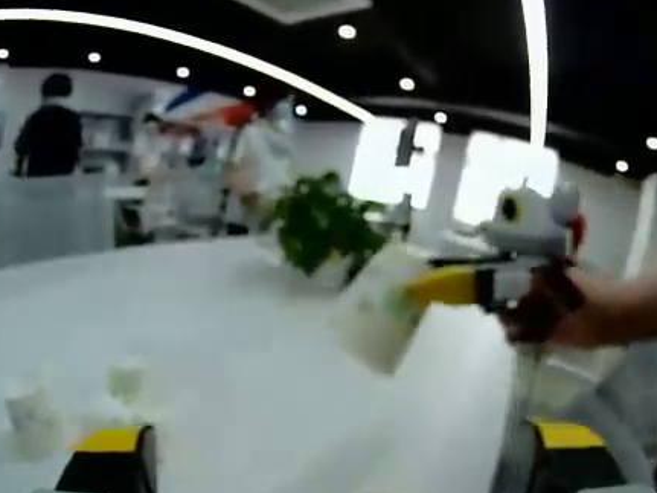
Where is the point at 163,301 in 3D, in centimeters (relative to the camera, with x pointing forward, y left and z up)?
(65.6, 37.0, -11.4)

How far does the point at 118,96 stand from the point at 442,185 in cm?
520.7

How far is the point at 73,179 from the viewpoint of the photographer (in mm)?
817

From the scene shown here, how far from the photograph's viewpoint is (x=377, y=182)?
5457mm

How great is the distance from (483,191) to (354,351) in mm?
5140

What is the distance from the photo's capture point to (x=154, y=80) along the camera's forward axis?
4015mm

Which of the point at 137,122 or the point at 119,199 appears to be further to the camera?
the point at 137,122

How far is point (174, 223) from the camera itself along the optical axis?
8.112ft

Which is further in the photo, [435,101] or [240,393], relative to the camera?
[435,101]

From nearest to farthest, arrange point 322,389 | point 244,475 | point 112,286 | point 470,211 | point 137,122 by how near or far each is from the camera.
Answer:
point 244,475 → point 322,389 → point 112,286 → point 137,122 → point 470,211

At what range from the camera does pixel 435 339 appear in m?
0.718

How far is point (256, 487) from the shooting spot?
0.871 feet

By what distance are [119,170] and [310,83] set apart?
2.997 metres

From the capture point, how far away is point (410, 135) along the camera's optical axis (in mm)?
2147

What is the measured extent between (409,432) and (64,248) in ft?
3.589

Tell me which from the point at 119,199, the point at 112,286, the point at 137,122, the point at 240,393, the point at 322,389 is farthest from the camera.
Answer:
the point at 137,122

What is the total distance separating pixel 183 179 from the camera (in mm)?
2540

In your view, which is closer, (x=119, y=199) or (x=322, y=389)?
(x=322, y=389)

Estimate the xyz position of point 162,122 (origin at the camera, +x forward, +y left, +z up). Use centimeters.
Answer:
(425.7, 250.8, 196.0)

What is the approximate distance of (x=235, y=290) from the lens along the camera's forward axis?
0.804m

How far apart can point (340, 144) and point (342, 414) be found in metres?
5.911

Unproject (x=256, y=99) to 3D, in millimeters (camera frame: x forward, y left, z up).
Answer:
(5359, 1275, 2669)

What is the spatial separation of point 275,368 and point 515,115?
16.313ft
